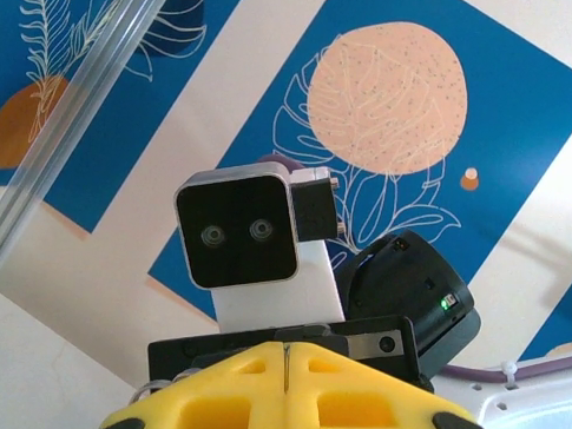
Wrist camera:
1. Depth of point column 92, row 233 from the viewer? Say it as you would aloud.
Seventy-four centimetres.
2. How far does point column 534, row 335 lie from the point of view of this shot? Say it as you would aloud.
Seventy centimetres.
3. Which is farther away in this picture, point column 93, row 404 or point column 427, row 317?
Point column 93, row 404.
4. How far off is point column 335, row 31 from whoever took this picture? Say it as you would aloud.
Sixty-nine centimetres.
5. Work out how far point column 66, row 86 is from the camera's viewpoint. Say it as you would aloud.
Sixty-nine centimetres.
6. Range to point column 40, row 133? Say it as you would aloud.
Seventy centimetres.
